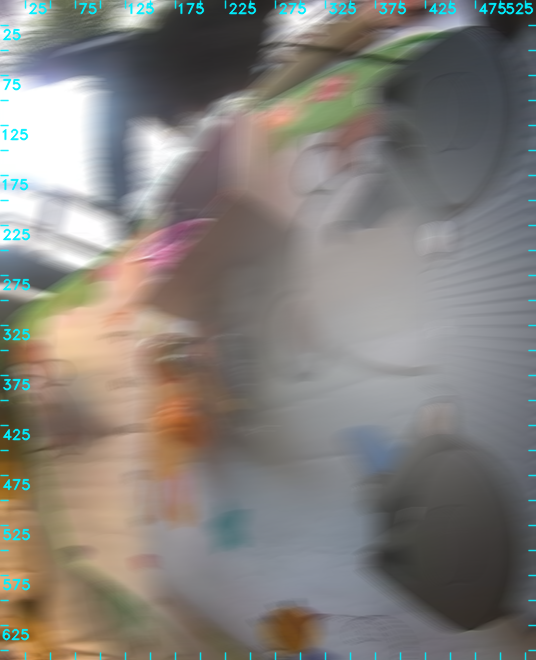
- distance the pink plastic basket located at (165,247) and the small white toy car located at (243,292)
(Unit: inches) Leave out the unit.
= 5
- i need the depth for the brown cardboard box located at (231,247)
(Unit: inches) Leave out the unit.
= 10
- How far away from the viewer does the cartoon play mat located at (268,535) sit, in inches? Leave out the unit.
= 7
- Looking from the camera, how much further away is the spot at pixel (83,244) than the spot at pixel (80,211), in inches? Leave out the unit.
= 15
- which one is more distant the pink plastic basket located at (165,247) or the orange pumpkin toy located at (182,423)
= pink plastic basket
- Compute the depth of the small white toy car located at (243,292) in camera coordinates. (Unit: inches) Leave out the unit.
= 11
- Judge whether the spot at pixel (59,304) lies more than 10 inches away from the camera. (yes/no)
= Yes
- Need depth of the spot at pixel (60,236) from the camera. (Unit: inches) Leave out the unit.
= 104
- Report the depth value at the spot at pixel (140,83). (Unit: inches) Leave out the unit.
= 6
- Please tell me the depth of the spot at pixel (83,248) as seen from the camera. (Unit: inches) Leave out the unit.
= 114
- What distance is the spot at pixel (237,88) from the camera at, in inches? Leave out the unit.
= 7
